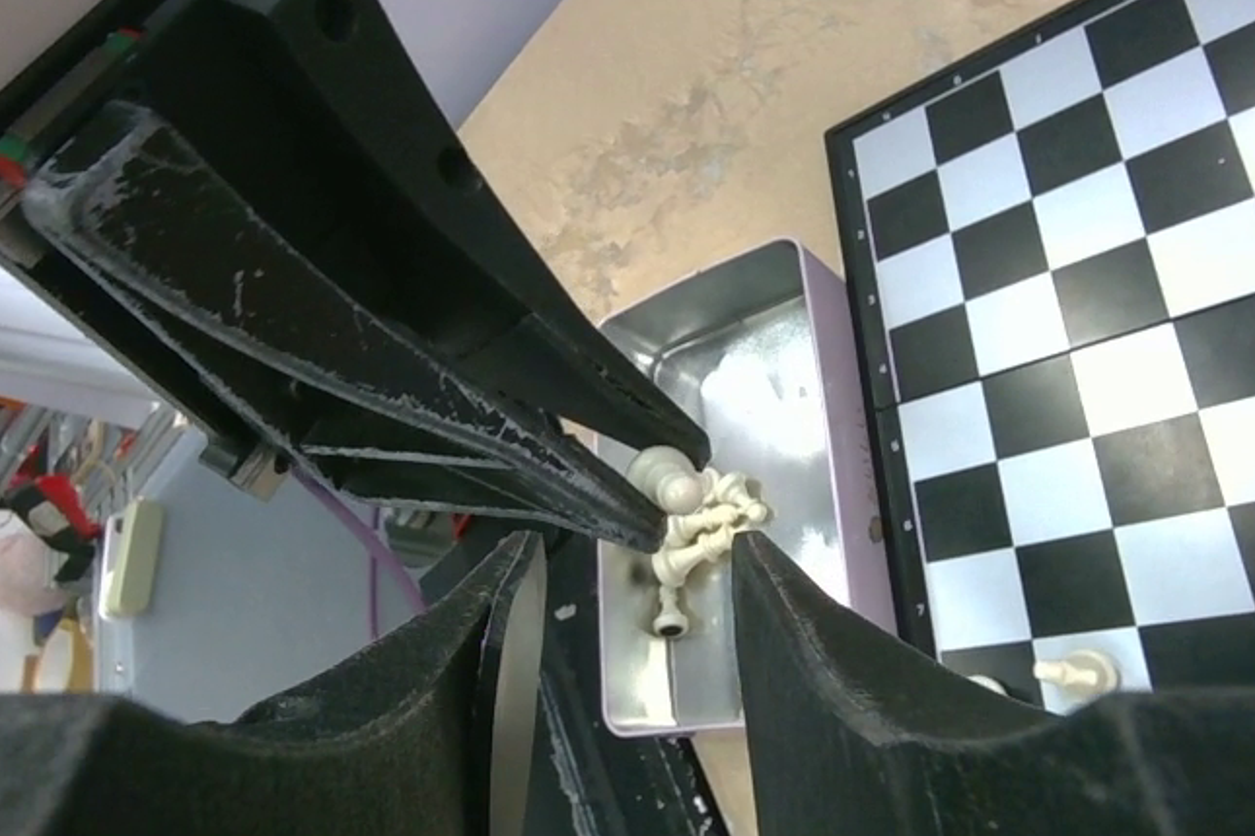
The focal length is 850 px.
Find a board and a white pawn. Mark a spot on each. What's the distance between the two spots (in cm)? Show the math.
Board: pixel (1148, 197), depth ≈ 28.7 cm
White pawn: pixel (1080, 663), depth ≈ 26.5 cm
Difference in the image plane ≈ 15.8 cm
Depth difference = 28.7 - 26.5 = 2.2 cm
Total distance = √(difference in the image plane² + depth difference²) = √(15.8² + 2.2²) = 16.0 cm
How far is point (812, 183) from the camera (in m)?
0.403
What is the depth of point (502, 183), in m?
0.574
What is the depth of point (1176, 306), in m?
0.273
